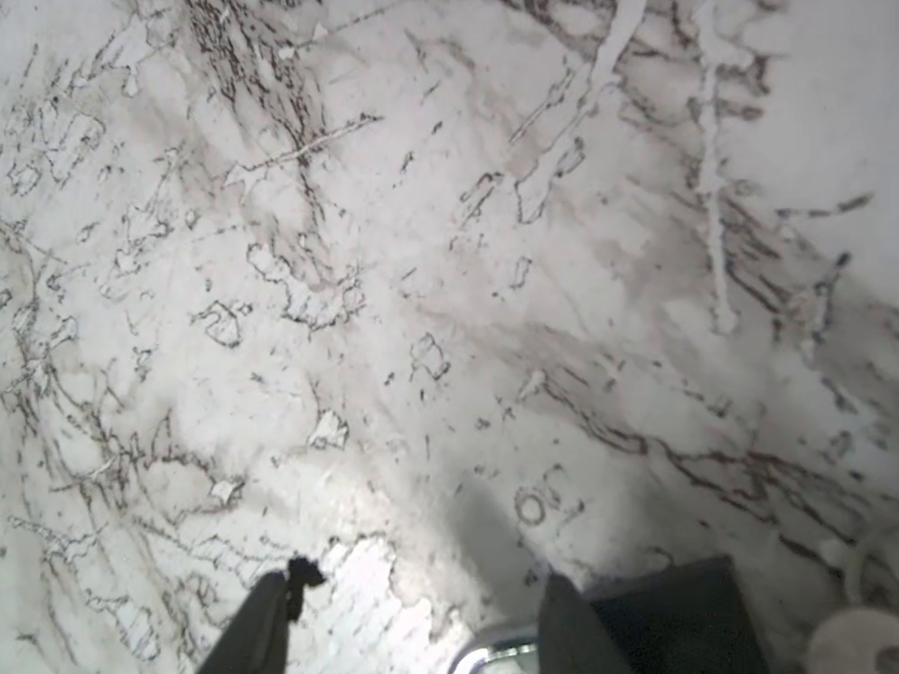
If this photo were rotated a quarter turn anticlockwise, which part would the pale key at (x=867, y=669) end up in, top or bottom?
top

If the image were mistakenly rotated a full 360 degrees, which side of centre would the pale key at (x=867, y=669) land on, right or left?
right

